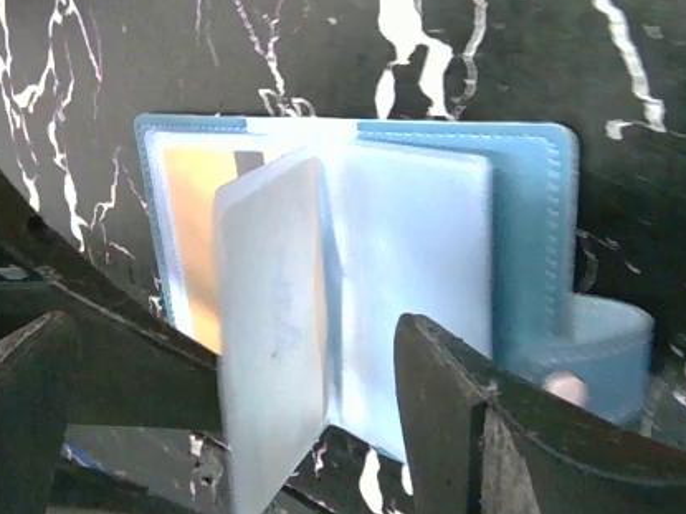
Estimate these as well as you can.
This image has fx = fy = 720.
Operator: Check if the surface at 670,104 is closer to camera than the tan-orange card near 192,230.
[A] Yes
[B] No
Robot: A
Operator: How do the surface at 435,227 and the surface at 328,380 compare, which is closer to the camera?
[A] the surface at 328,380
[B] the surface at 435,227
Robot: B
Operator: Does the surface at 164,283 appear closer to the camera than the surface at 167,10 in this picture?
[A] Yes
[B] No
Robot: B
